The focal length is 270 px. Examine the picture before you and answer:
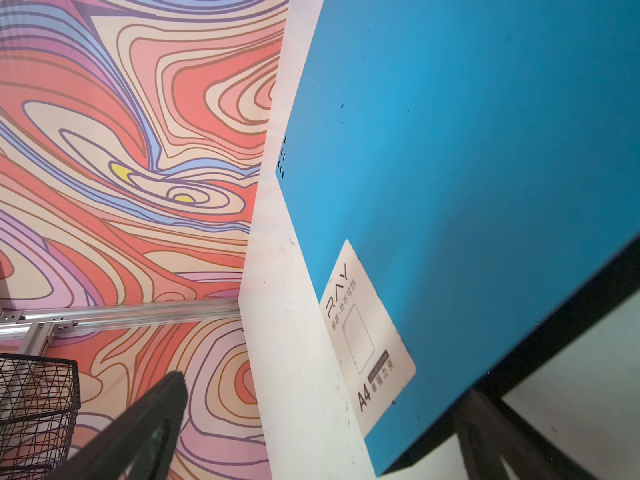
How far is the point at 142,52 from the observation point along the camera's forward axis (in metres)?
0.384

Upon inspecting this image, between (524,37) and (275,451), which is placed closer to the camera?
(524,37)

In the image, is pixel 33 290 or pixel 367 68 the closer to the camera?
pixel 367 68

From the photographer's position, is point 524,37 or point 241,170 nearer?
point 524,37

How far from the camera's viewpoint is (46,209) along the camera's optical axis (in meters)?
0.446

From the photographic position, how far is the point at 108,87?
0.391 meters

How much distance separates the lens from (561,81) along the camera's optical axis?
6.5 centimetres

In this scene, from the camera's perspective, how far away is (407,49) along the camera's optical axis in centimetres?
11.8

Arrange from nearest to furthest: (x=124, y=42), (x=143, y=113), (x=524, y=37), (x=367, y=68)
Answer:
(x=524, y=37) < (x=367, y=68) < (x=124, y=42) < (x=143, y=113)

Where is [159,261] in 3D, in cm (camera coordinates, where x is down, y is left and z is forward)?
(4.3, 34.8, 57.0)

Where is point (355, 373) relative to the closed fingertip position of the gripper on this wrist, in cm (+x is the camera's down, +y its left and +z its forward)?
(1.8, -2.3, 5.4)

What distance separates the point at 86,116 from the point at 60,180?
0.115m

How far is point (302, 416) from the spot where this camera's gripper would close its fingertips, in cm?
25.7

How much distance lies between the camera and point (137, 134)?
0.436 meters

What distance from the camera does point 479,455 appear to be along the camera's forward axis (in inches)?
3.26

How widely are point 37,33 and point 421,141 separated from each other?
1.708ft

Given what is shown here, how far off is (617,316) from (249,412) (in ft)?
1.871

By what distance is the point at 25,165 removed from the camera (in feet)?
1.330

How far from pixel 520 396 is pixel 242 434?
1.685 ft

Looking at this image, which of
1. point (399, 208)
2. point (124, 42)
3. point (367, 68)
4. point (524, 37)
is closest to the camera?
point (524, 37)

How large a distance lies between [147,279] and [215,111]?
37.3cm

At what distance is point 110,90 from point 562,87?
20.91 inches

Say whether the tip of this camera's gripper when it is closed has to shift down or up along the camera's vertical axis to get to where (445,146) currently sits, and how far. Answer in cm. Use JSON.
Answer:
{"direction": "up", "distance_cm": 8.0}

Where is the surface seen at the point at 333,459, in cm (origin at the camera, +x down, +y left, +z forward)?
(18.9, -1.2, 25.0)

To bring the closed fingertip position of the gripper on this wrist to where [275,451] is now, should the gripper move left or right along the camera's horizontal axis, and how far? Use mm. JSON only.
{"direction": "left", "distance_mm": 62}

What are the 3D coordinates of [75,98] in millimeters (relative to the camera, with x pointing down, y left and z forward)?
(-197, 364, 385)

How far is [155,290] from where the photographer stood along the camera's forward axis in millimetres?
605
